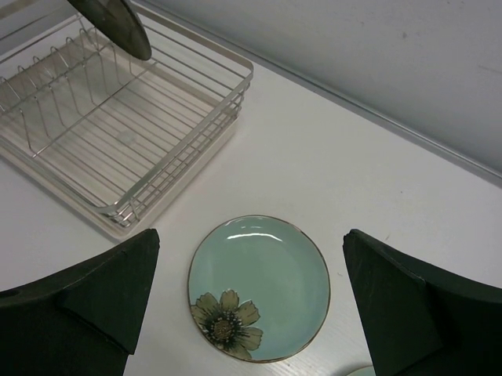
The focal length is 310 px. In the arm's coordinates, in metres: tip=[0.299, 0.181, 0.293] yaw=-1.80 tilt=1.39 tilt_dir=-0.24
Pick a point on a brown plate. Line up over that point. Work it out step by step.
Brown plate: pixel (118, 23)
Where the gripper would land: (240, 323)
Offset right in the picture ≈ -0.163 m
Offset up in the picture ≈ 0.322 m
Picture right, in the arm's axes = (cos(yaw), sin(yaw)) = (cos(-1.80), sin(-1.80)) = (-0.227, -0.974)
Picture up, in the arm's axes = (-sin(yaw), cos(yaw)) = (0.974, -0.227)
Move = offset right × picture right + offset up × picture up = -0.163 × (-0.227, -0.974) + 0.322 × (0.974, -0.227) = (0.351, 0.086) m
Target = tip + move = (0.299, 0.181) + (0.351, 0.086) = (0.650, 0.267) m
Length of the move = √(0.351² + 0.086²) = 0.361 m
Lined up to begin with (within 0.02 m)? 0.361 ≥ 0.02, so no
